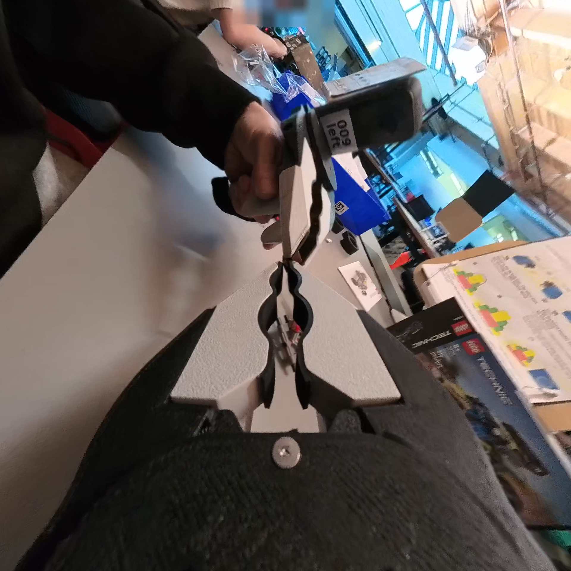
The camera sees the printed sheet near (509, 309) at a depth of 43.0cm.
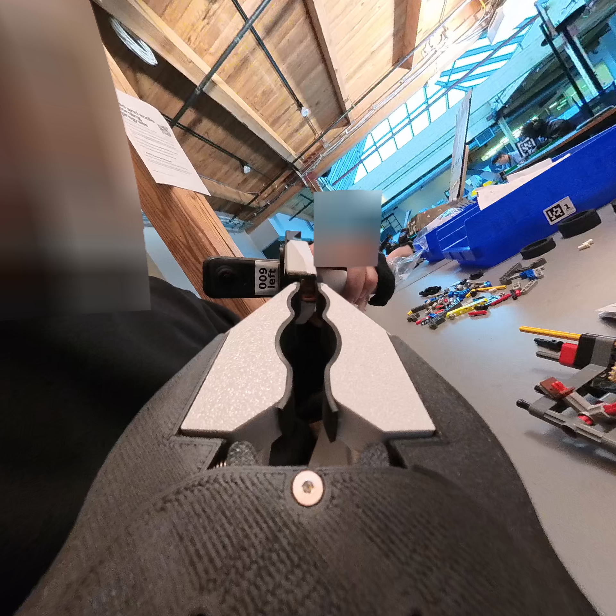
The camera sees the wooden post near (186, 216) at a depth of 92.6cm.
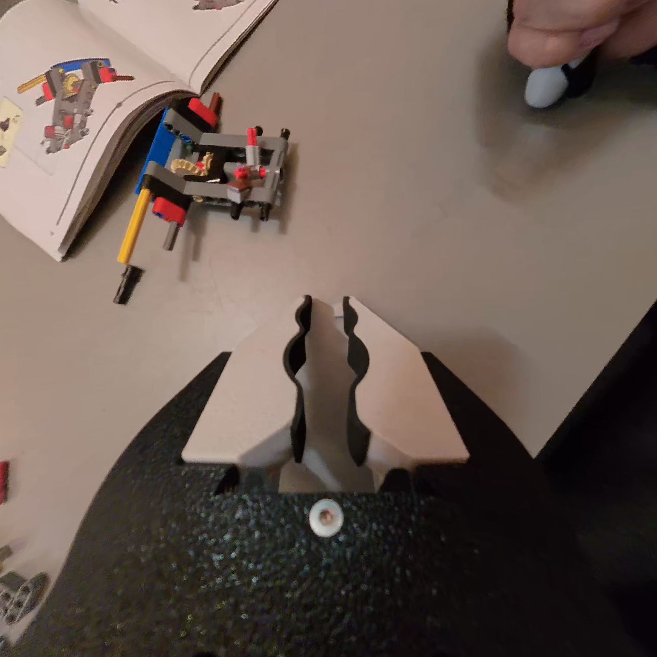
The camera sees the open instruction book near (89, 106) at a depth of 14.8cm.
